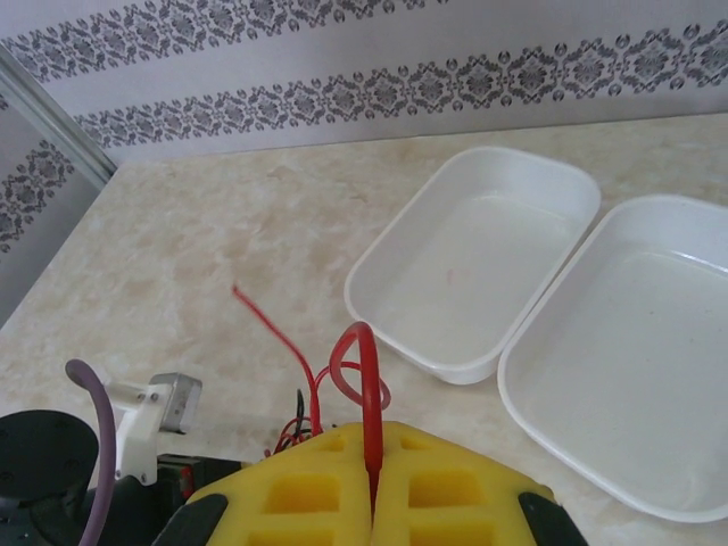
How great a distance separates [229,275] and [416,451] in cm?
52.8

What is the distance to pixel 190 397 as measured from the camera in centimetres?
31.0

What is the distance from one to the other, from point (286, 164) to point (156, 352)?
1.058 feet

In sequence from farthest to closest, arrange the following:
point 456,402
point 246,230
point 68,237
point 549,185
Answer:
point 68,237 > point 246,230 > point 549,185 > point 456,402

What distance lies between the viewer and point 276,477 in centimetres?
7.0

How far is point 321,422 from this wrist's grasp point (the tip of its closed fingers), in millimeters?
347

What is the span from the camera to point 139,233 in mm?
682

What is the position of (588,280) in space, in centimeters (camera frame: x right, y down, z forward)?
(20.4, 0.2, 40.5)

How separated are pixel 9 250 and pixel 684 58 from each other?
945 millimetres

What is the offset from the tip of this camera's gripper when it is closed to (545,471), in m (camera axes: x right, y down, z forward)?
(0.140, 0.115, 0.252)

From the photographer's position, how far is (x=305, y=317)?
0.498 metres

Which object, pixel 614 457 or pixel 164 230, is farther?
pixel 164 230

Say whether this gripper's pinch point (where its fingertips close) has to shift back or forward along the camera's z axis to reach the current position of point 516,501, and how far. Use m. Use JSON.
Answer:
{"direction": "back", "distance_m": 0.031}

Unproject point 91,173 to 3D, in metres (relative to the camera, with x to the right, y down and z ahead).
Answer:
(-0.504, -0.193, 0.819)

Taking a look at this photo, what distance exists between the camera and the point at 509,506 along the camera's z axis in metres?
0.061

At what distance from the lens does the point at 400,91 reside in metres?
0.571

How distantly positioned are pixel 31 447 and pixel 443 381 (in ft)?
1.002

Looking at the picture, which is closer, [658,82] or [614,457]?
[614,457]

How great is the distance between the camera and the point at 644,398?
0.352 meters

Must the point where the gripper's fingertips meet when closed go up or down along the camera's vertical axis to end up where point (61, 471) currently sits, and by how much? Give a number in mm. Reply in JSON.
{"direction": "down", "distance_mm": 63}

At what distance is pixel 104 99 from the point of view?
704 millimetres

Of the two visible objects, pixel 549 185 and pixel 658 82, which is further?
pixel 658 82

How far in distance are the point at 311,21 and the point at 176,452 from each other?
0.500m

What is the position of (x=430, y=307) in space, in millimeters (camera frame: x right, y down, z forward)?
(67, 30, 456)

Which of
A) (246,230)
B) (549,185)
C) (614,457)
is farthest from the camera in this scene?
(246,230)

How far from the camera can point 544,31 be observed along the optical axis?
0.472 m

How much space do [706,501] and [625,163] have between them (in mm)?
344
